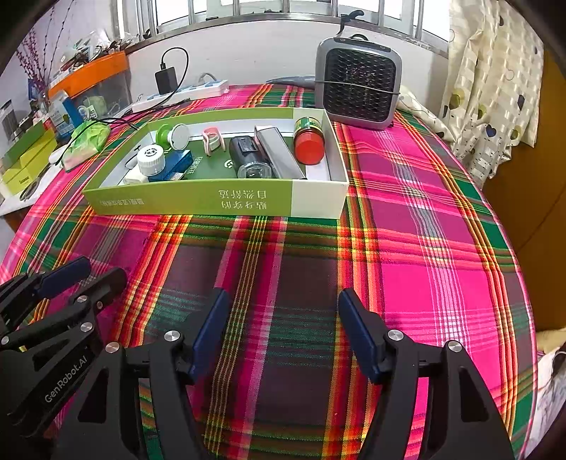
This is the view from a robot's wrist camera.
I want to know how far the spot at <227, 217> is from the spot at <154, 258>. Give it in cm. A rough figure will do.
6 centimeters

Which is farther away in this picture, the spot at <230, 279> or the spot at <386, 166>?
the spot at <386, 166>

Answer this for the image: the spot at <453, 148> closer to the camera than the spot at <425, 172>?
no

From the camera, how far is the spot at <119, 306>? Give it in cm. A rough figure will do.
11 centimeters

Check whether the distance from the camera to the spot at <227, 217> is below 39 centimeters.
yes

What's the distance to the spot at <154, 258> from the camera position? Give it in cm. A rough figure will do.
14 centimeters

